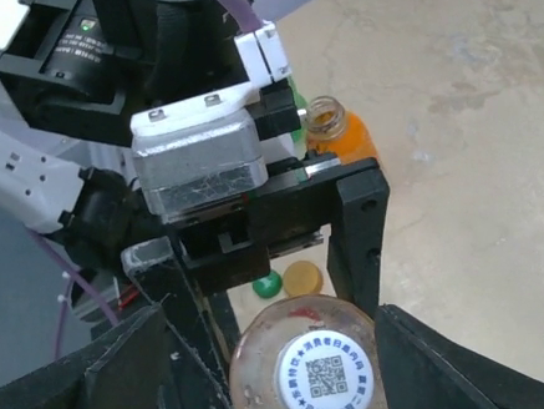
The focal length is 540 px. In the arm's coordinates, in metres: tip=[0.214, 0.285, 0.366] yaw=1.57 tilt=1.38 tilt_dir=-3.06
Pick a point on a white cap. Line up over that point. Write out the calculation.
White cap: pixel (325, 378)
Where the gripper would land: (304, 347)
Offset right in the picture ~ 0.005 m
Offset up in the picture ~ -0.009 m
Picture right, in the arm's axes = (cos(yaw), sin(yaw)) = (cos(1.57), sin(1.57)) = (0.001, 1.000)
Picture up, in the arm's axes = (-sin(yaw), cos(yaw)) = (-1.000, 0.001)
Move = offset right * picture right + offset up * picture up = 0.005 * (0.001, 1.000) + (-0.009) * (-1.000, 0.001) = (0.009, 0.005) m
New position = tip + move = (0.214, 0.285) + (0.009, 0.005) = (0.223, 0.290) m
Distance to move = sqrt(0.009**2 + 0.005**2) = 0.010 m
Lined up to begin with (within 0.02 m)? 0.010 < 0.02, so yes
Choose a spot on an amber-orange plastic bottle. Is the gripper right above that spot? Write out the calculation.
Amber-orange plastic bottle: pixel (336, 131)
Where the gripper would land: (304, 347)
Offset right in the picture ~ -0.035 m (measured parallel to the ground, though from here the point appears right of the landing spot)
Offset up in the picture ~ 0.273 m
Picture right, in the arm's axes = (cos(yaw), sin(yaw)) = (cos(1.57), sin(1.57)) = (0.001, 1.000)
Picture up, in the arm's axes = (-sin(yaw), cos(yaw)) = (-1.000, 0.001)
Move = offset right * picture right + offset up * picture up = -0.035 * (0.001, 1.000) + 0.273 * (-1.000, 0.001) = (-0.273, -0.035) m
New position = tip + move = (0.214, 0.285) + (-0.273, -0.035) = (-0.059, 0.250) m
Distance to move = sqrt((-0.273)**2 + (-0.035)**2) = 0.275 m
Lined up (within 0.02 m)? 0.275 >= 0.02, so no
